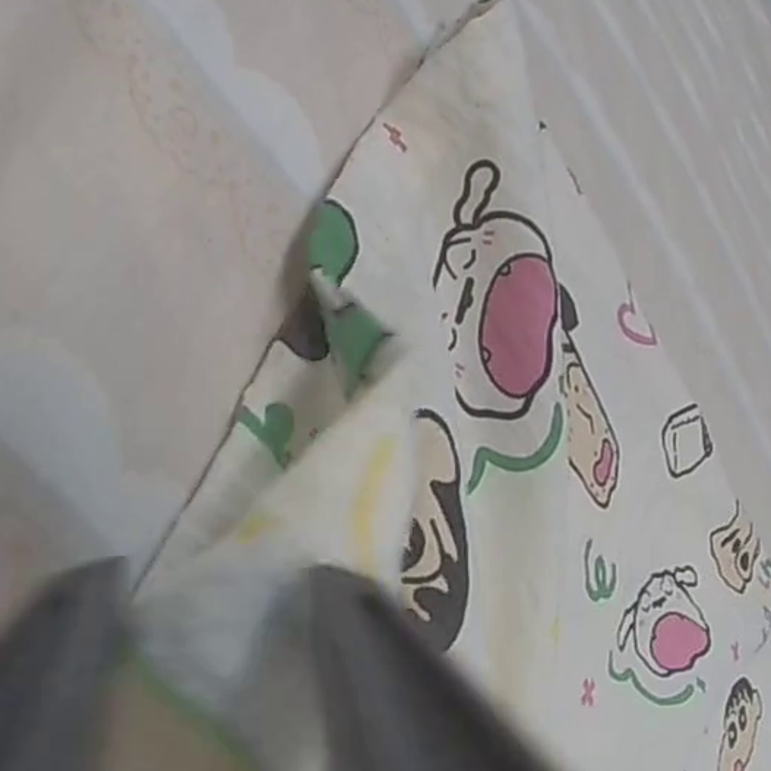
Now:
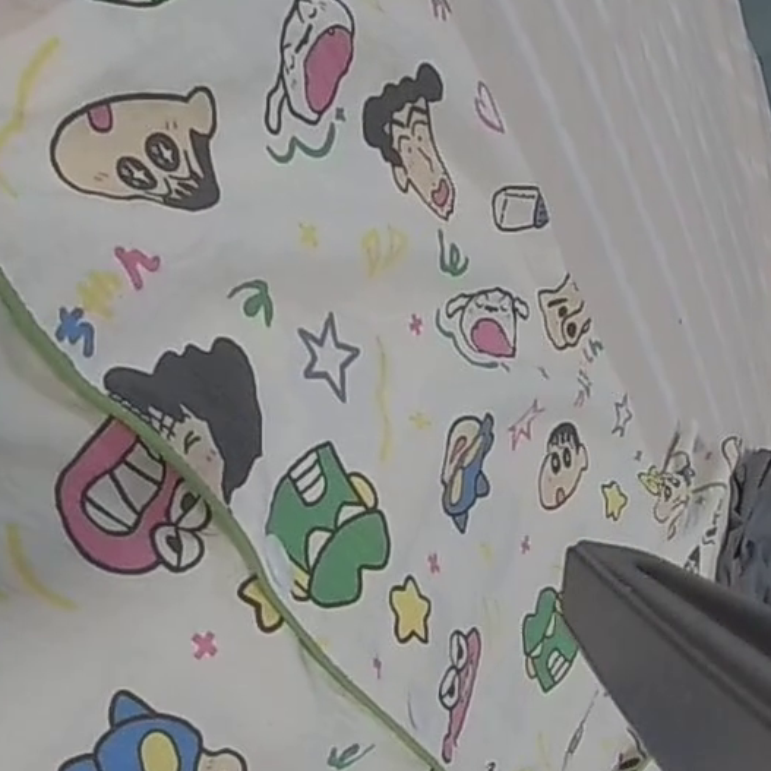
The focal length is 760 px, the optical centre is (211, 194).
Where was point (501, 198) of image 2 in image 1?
[668, 434]
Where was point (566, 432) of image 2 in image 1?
[740, 689]
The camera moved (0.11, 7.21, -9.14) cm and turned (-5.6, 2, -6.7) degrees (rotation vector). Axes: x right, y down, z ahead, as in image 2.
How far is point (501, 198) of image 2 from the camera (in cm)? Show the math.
In image 1: (668, 434)
Lens distortion: too large to triangulate
Estimated depth: about 31.8 cm
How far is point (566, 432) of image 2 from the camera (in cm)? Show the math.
In image 1: (740, 689)
Lens distortion: too large to triangulate
Estimated depth: about 33.1 cm
